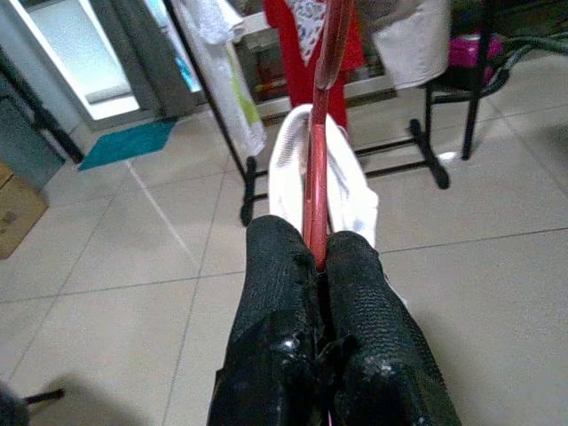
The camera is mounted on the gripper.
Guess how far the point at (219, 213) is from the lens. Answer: The distance between the camera and the point at (219, 213) comes out to 50 in.
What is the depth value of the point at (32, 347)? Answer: The distance between the camera and the point at (32, 347) comes out to 42 in.
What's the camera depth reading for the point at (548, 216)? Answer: The photo places the point at (548, 216) at a depth of 37 in.
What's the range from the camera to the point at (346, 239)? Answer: The depth of the point at (346, 239) is 4 in.
